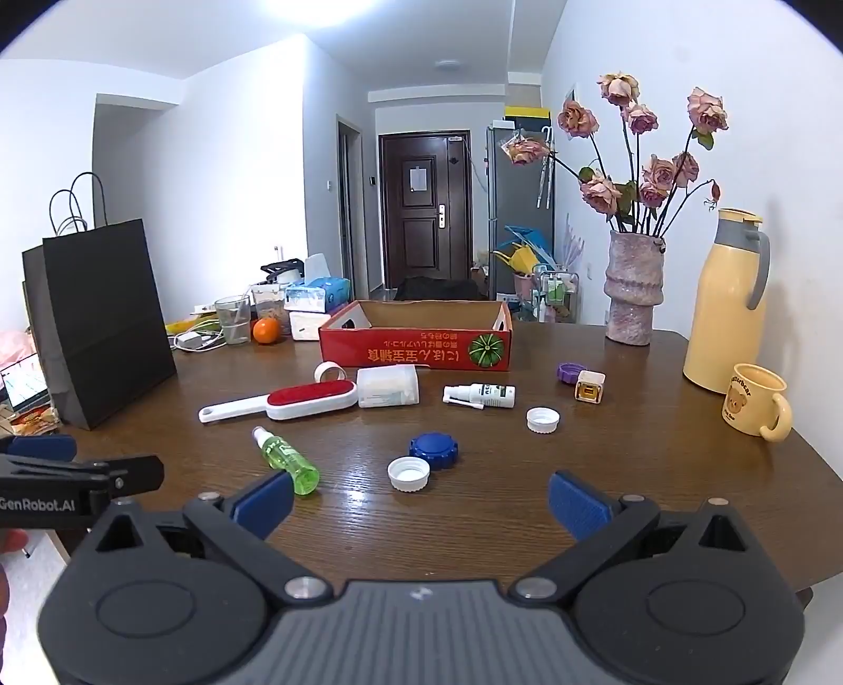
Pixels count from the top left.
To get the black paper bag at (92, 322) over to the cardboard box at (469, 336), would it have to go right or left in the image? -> Right.
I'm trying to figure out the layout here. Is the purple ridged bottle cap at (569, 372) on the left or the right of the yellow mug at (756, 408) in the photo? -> Left.
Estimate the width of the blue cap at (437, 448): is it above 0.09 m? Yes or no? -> No.
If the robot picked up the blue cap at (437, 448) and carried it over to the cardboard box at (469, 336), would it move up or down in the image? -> Up.
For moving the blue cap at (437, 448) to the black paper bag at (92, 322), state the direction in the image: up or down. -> Up.
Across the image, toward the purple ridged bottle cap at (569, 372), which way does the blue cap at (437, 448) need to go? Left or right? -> Right.
